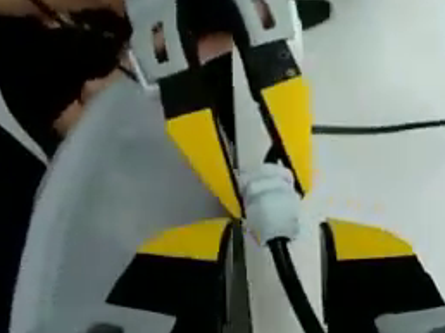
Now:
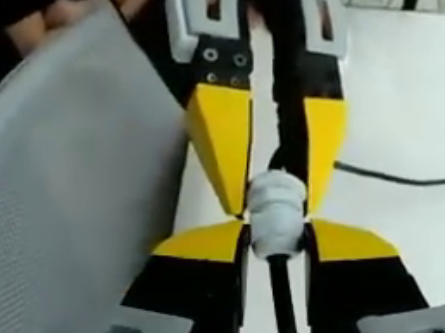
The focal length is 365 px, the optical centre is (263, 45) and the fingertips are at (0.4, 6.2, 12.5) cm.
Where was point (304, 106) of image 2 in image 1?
[264, 98]
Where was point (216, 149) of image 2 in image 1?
[198, 168]
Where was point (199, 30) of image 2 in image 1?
[156, 77]
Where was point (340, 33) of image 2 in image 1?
[283, 16]
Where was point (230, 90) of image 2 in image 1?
[193, 114]
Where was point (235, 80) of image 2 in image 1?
[195, 103]
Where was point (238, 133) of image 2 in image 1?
[212, 148]
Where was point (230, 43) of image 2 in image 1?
[183, 75]
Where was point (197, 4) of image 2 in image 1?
[148, 56]
